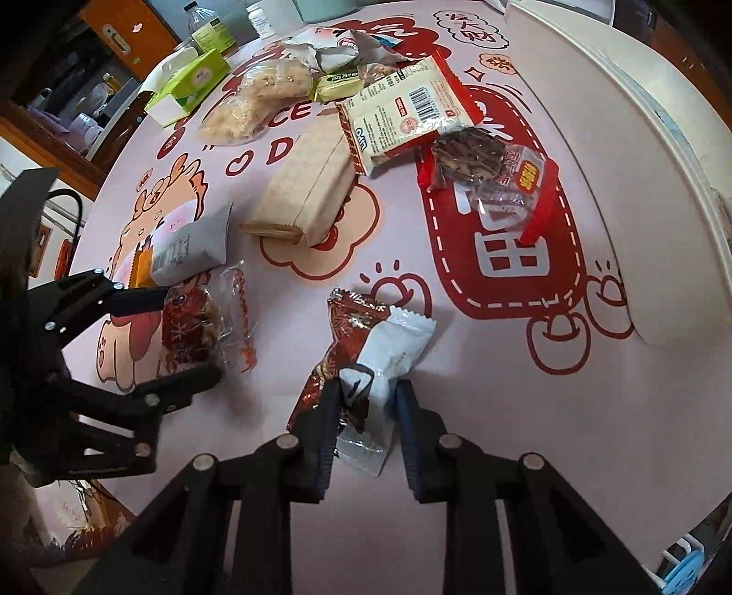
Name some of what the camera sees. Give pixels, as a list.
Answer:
- white tub (641, 160)

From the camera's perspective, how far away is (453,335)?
13.2cm

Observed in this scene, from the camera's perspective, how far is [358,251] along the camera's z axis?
15.4 cm

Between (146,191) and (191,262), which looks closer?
(191,262)

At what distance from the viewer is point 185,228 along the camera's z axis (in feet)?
0.563

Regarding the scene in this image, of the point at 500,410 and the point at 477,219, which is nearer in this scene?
the point at 500,410

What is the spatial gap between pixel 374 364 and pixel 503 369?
0.209 ft

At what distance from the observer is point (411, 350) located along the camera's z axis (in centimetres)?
11.1

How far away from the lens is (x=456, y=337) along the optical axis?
131 mm

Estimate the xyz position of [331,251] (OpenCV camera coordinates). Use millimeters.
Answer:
(-20, -36, 158)

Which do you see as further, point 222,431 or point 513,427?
point 222,431

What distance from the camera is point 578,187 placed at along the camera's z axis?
0.132 meters

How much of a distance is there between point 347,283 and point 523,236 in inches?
3.95

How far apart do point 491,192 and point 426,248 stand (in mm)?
52

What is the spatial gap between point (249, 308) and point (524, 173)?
0.604 feet

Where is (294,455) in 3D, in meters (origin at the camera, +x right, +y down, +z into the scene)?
(-0.021, 0.041, 0.074)

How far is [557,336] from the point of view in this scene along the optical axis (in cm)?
11.8

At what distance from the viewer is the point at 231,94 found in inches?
10.48
